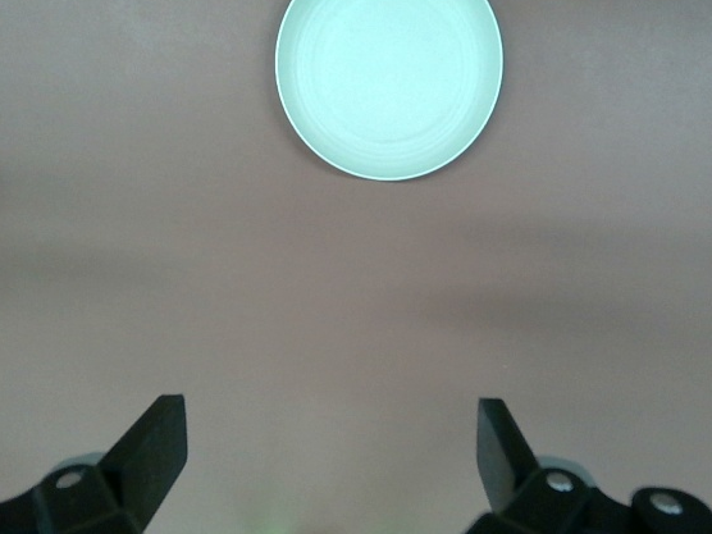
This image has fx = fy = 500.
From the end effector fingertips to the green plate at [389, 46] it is 16.5 inches.
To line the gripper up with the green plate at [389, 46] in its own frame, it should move 1.4 inches right and 8.0 inches up.
